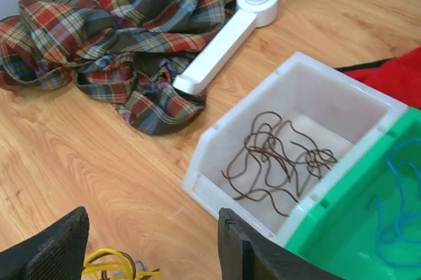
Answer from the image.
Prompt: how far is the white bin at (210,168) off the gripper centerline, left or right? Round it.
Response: right by 2 in

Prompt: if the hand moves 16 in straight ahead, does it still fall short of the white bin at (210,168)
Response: no

